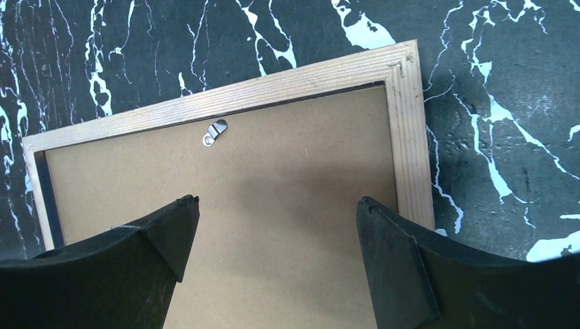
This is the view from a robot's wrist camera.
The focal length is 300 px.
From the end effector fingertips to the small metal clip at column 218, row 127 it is 7 cm.
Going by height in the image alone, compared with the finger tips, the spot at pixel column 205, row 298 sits lower.
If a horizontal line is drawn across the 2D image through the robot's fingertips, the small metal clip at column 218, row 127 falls above it.
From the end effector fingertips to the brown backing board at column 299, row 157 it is 3 cm.
